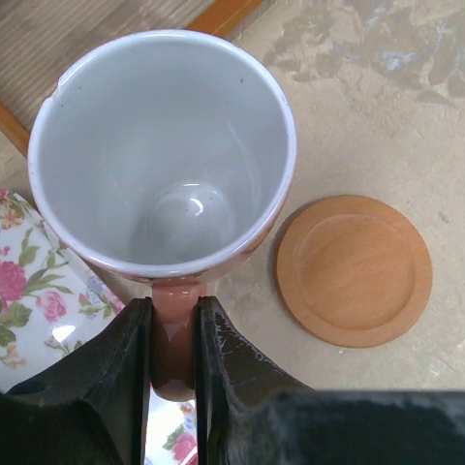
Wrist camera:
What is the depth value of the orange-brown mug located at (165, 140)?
169 millimetres.
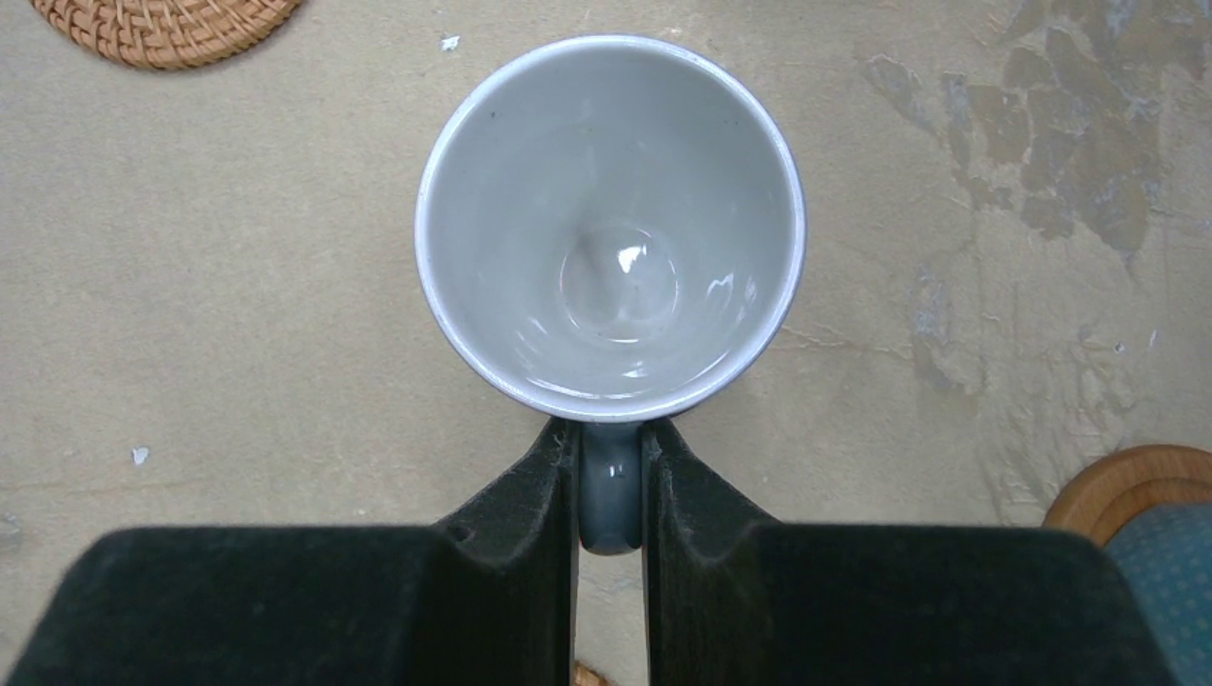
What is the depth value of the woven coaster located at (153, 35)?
192 millimetres.
